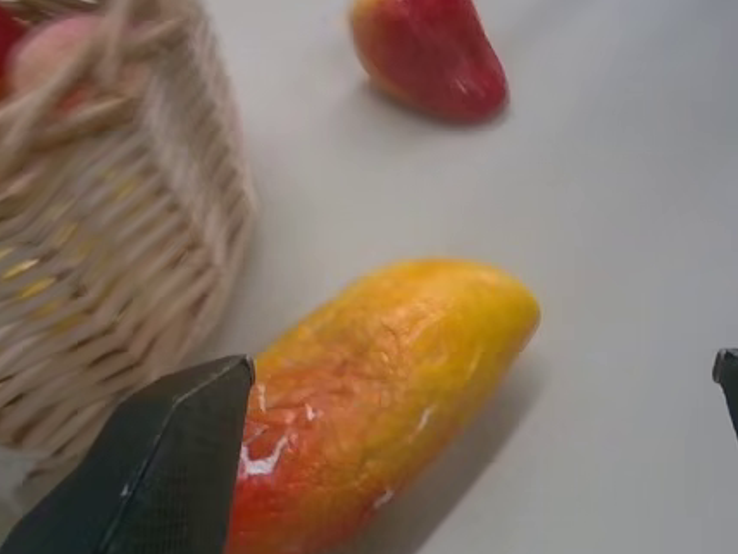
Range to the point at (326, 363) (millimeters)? 164 mm
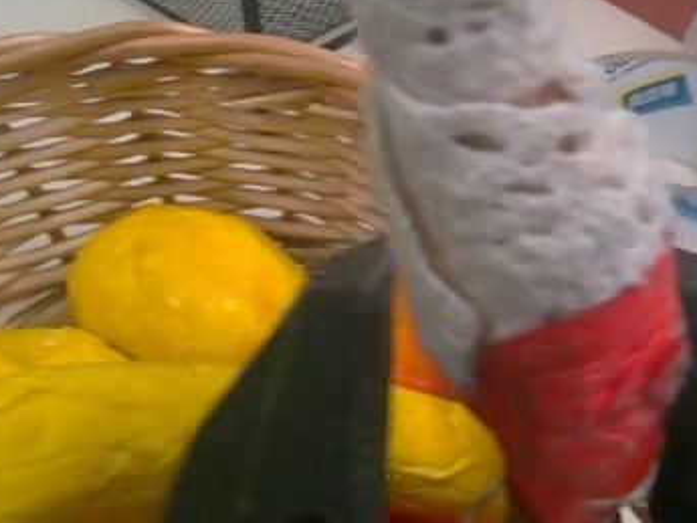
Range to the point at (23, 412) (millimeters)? 111 mm
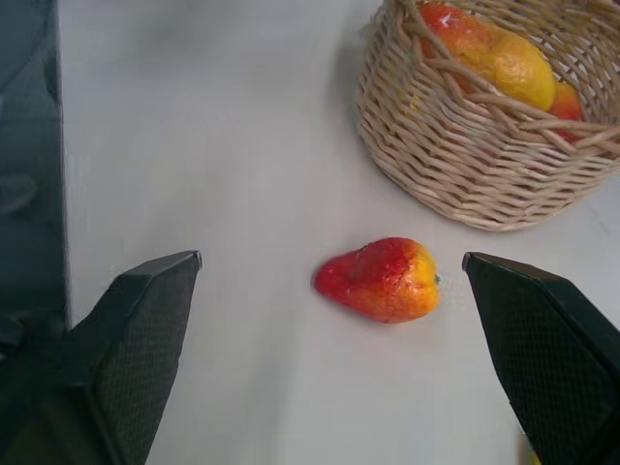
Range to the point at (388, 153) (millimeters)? 283 mm
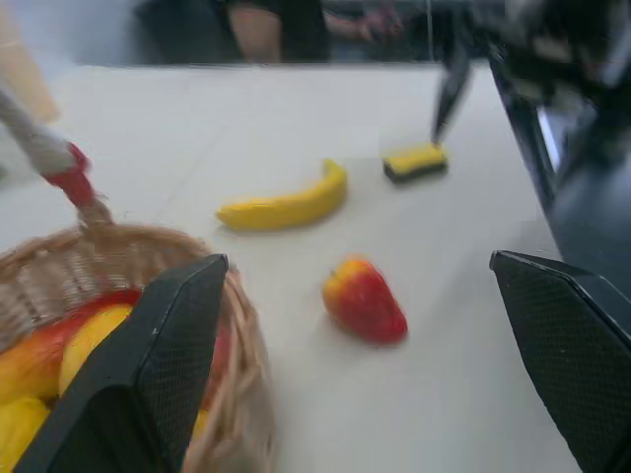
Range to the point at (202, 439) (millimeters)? 146 mm
